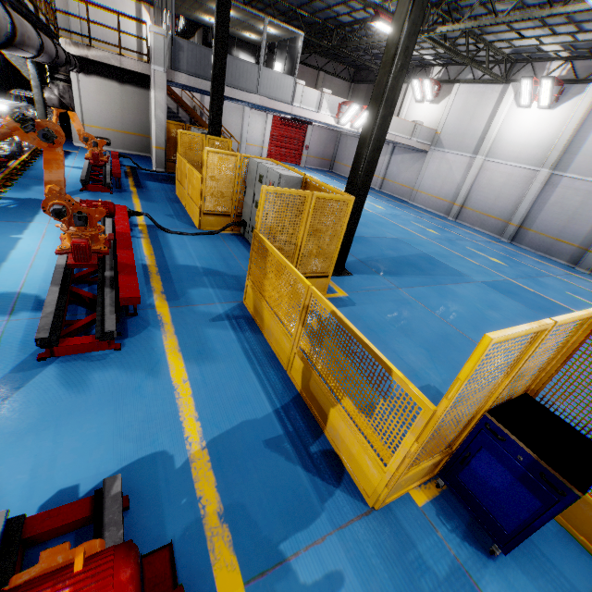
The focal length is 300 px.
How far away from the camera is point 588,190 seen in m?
14.7

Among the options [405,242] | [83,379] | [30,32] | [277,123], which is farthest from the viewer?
[277,123]

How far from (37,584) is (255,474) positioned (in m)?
2.03

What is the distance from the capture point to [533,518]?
256 centimetres

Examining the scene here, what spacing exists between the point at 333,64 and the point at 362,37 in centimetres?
876

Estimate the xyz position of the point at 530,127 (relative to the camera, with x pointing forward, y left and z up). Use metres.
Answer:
(16.56, -13.12, 9.45)

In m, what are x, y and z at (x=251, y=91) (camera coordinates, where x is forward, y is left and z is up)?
(14.73, 2.23, 10.19)

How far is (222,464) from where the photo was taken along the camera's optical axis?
310 cm

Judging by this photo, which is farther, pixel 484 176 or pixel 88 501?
pixel 484 176

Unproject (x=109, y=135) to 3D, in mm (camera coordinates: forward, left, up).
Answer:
(15891, 10006, 8616)

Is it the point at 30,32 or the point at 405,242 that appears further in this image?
the point at 405,242

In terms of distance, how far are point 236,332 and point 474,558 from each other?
13.0 ft

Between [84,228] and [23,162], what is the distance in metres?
8.76

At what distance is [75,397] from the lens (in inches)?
134

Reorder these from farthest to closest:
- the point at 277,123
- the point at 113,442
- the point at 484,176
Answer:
the point at 277,123 > the point at 484,176 > the point at 113,442

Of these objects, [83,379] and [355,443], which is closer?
[355,443]

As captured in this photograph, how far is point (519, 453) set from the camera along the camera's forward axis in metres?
2.62

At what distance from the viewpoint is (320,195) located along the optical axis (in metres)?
5.43

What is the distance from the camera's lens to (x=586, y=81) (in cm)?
1449

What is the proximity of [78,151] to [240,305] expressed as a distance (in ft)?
48.3

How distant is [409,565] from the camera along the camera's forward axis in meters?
2.69

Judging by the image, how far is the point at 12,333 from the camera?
4000mm

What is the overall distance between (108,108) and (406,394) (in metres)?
19.3
